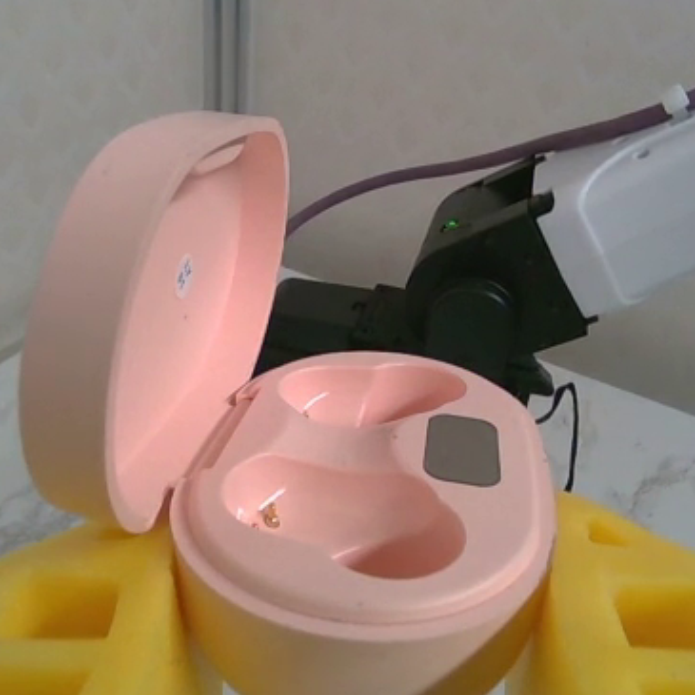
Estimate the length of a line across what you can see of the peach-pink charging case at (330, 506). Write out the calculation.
True size ≈ 6.2 cm
Endpoints: (68, 204), (489, 688)
Size in pixels = sqrt((489 - 68)^2 + (688 - 204)^2) = 641 px
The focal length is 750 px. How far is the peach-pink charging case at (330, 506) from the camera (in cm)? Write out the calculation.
Depth = focal length * true size / size in pixels = 750 * 6.2 / 641 = 7.3 cm
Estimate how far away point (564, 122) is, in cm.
68.4
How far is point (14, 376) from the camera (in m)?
0.620
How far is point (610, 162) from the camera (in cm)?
27.0
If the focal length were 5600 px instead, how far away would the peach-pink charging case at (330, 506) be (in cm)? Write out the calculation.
Depth = focal length * true size / size in pixels = 5600 * 6.2 / 641 = 54.2 cm
